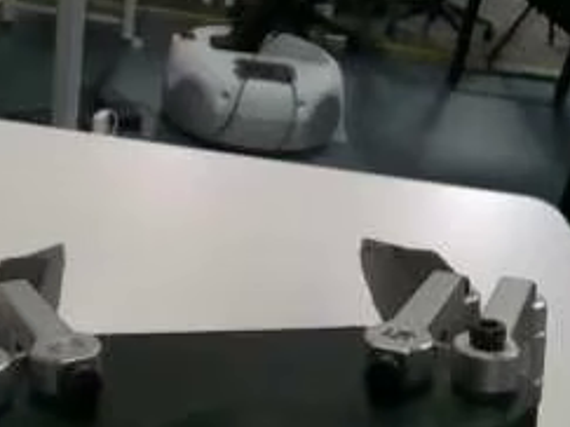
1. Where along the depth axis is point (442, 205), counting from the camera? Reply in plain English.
The range from the camera to point (442, 205) is 62.7 centimeters.
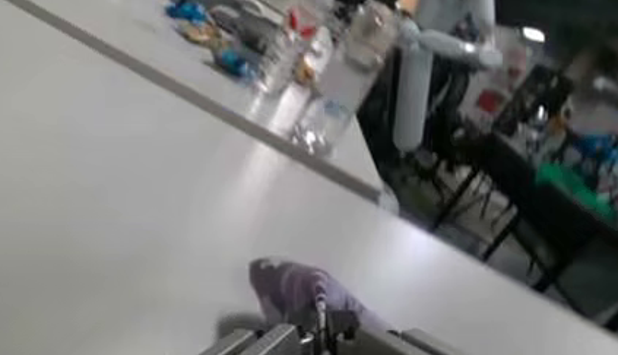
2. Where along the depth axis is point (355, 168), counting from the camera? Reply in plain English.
The range from the camera to point (355, 168) is 69.0 centimeters.
